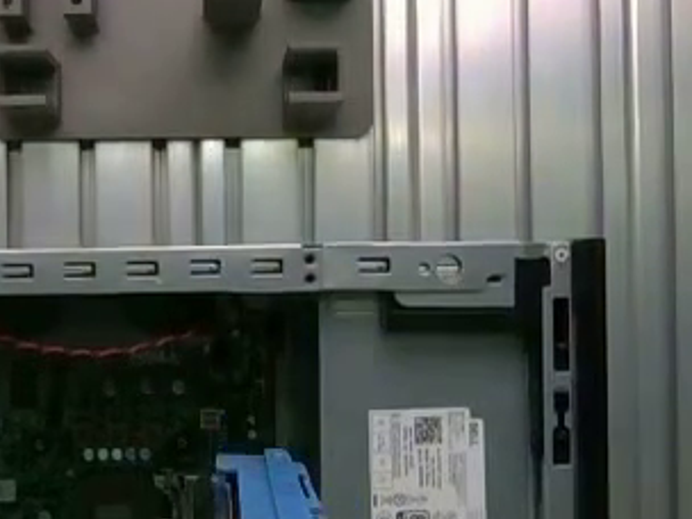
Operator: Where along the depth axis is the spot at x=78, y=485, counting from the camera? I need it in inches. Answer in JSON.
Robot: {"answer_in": 17.7}
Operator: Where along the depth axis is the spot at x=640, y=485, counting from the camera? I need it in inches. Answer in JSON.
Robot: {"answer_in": 20.2}
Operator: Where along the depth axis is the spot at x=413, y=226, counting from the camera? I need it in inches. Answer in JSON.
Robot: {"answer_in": 19.9}
